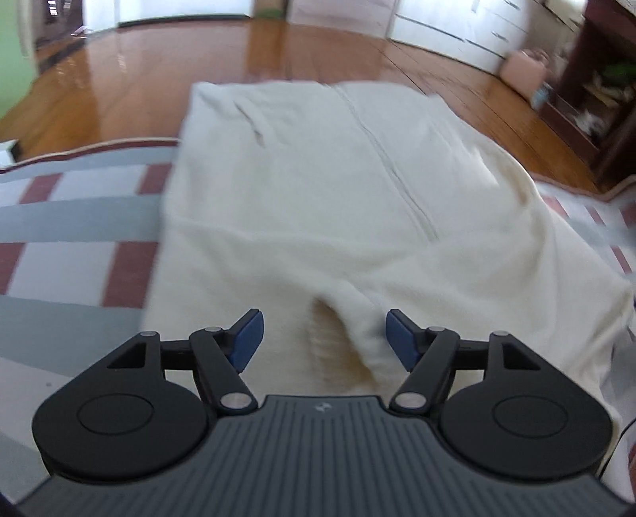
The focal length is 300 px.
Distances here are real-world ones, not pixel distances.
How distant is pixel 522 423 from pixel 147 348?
102 mm

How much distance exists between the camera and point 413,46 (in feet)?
3.411

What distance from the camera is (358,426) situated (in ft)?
0.170

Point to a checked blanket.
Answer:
(67, 222)

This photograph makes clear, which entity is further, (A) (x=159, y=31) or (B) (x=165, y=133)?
(A) (x=159, y=31)

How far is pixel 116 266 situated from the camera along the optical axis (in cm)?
20.9

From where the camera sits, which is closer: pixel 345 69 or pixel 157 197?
pixel 157 197

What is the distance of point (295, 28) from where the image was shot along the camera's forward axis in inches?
33.40

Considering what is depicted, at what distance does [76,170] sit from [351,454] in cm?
40.3

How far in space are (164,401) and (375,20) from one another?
138.2 centimetres

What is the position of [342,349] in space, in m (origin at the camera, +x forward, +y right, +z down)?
(0.174, 0.012, 0.055)

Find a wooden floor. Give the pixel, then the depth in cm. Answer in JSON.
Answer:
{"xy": [158, 80], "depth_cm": 44.1}

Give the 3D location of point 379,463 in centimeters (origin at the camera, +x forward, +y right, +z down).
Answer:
(4.3, 1.0, 3.6)

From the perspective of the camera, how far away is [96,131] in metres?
0.320

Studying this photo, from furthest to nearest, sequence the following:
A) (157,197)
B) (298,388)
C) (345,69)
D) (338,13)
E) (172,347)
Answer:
1. (338,13)
2. (345,69)
3. (157,197)
4. (298,388)
5. (172,347)

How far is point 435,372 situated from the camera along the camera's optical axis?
7.0 centimetres

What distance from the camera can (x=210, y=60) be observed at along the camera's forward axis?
0.529 metres

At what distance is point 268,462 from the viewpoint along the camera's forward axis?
0.141ft

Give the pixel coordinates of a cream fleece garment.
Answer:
(318, 191)

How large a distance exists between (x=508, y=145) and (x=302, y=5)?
965 millimetres
